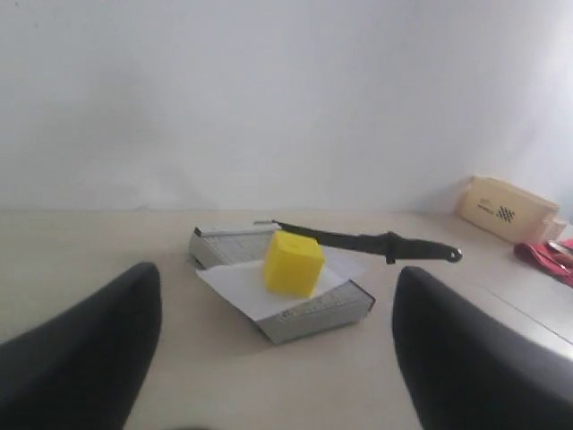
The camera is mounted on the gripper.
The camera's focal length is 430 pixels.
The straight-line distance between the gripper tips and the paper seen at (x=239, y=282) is 439 millimeters.
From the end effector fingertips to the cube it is 424 millimeters.
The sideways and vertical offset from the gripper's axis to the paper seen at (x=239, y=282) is 47 millimeters left and 226 millimeters down.
